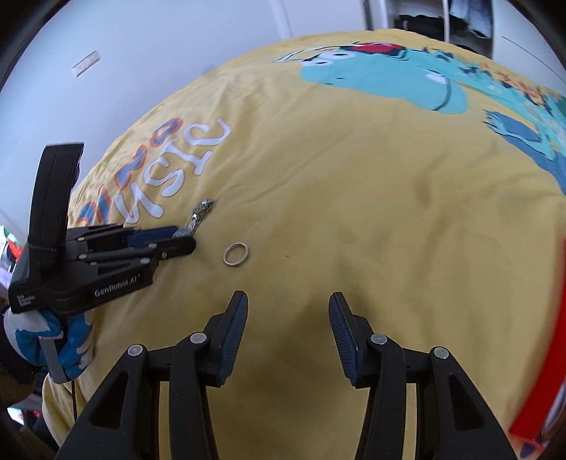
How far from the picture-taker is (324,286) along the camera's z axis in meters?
0.136

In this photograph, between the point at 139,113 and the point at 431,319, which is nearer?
the point at 431,319

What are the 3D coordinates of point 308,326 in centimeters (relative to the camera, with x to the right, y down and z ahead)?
(1.3, 5.2, 12.6)

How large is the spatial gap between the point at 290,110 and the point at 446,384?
30.6 cm

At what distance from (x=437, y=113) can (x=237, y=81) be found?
39.6 centimetres

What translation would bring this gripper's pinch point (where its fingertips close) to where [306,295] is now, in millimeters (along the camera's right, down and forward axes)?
(10, -2, 7)

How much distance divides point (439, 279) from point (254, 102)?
33.6 centimetres

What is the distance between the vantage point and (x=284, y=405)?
0.103 metres

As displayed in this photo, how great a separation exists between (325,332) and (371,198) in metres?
0.105

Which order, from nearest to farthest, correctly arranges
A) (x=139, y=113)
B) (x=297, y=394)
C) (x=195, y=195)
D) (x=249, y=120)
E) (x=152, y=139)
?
(x=297, y=394), (x=195, y=195), (x=249, y=120), (x=152, y=139), (x=139, y=113)

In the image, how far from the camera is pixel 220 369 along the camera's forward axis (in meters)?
0.065

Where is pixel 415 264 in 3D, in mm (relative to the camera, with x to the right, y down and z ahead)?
(84, 15, 127)

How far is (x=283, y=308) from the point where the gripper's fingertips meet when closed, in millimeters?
10

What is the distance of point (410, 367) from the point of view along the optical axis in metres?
0.063

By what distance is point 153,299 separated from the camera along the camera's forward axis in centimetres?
16.0

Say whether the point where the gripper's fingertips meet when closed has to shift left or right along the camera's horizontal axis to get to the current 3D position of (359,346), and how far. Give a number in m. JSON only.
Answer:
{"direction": "right", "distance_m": 0.026}

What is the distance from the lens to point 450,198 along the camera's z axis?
5.56 inches

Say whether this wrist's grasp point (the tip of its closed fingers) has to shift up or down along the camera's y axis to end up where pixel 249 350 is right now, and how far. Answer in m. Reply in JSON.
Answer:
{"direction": "down", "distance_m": 0.033}

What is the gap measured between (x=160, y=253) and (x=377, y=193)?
182 millimetres

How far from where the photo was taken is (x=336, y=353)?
114 millimetres

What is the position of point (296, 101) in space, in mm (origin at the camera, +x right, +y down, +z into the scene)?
(12, -200, 265)

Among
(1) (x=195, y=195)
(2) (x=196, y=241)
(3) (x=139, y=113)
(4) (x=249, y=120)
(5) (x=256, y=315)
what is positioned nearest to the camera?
(5) (x=256, y=315)

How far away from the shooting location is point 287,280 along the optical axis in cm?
14.4

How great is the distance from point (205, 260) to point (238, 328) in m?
0.091

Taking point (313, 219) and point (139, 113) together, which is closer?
point (313, 219)

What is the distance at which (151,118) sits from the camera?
453mm

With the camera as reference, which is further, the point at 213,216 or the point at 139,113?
the point at 139,113
